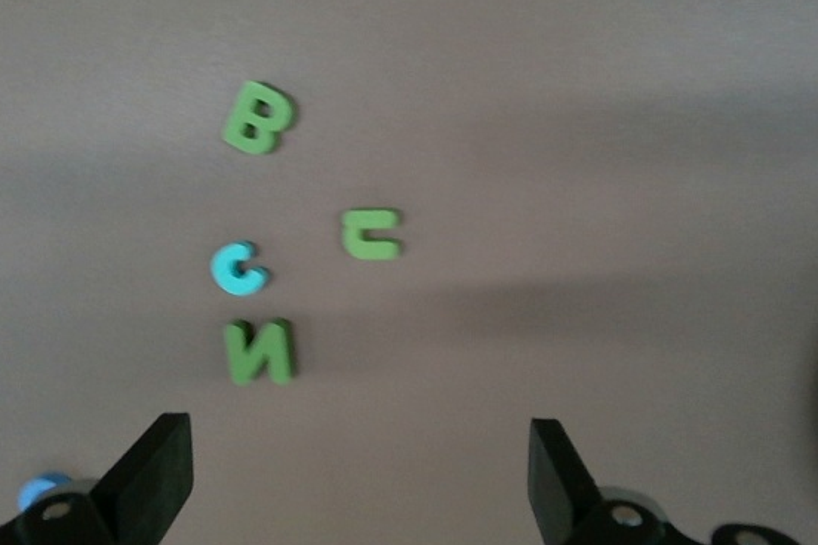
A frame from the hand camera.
**Question:** What translation, sideways and vertical only, points the jaws at the small green letter seen at x=263, y=111, in millimetres?
**Answer:** left: 53 millimeters / up: 107 millimeters

**Question:** How far must the end effector move forward until its tips are level with the small green letter seen at x=263, y=111, in millimetres?
**Answer:** 115 millimeters

